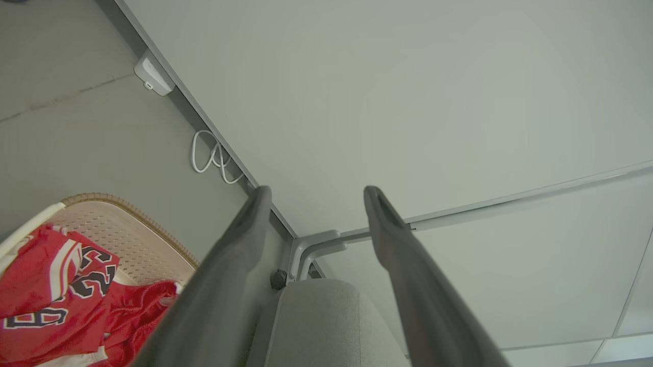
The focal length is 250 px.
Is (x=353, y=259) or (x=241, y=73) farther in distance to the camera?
(x=353, y=259)

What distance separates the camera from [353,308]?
616 millimetres

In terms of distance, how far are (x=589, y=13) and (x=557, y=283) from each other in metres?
1.00

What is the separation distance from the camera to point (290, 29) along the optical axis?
21.33 inches

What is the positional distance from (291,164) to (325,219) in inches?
10.24

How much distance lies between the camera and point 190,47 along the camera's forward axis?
58.0 centimetres

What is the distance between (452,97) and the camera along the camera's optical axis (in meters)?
0.60

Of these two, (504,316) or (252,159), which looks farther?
(504,316)

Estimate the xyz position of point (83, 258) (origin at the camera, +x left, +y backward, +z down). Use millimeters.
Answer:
(365, -355, 125)

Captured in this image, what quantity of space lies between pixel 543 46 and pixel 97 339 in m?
0.96

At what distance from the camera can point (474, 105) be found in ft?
1.99

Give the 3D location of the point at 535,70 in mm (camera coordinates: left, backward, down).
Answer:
(-472, -545, -237)

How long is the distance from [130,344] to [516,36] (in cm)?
92.4

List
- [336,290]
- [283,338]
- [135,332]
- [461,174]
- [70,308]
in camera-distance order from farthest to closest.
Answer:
[461,174]
[336,290]
[283,338]
[135,332]
[70,308]

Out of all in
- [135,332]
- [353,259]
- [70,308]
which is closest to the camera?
[70,308]

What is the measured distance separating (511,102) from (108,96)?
0.93 m

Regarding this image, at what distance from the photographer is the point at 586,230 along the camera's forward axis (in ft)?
2.59

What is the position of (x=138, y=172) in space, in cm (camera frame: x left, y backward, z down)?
(41.7, -54.1, -0.7)

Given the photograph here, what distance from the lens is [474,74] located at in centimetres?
56.4

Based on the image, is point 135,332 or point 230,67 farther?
point 230,67

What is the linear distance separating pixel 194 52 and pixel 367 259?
0.91m

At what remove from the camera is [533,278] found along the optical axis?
96.3 centimetres

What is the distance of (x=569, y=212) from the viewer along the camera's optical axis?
2.489 feet
